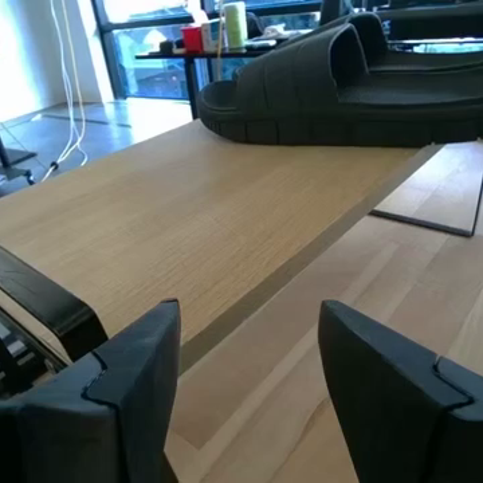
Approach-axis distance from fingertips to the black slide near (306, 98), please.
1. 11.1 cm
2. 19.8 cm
2
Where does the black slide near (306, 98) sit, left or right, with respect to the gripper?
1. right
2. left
1
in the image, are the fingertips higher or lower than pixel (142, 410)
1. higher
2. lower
1
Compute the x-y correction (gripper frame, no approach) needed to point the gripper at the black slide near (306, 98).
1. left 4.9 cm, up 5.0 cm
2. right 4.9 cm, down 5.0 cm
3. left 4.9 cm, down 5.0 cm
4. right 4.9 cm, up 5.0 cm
4
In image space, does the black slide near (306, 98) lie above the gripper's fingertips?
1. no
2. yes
2
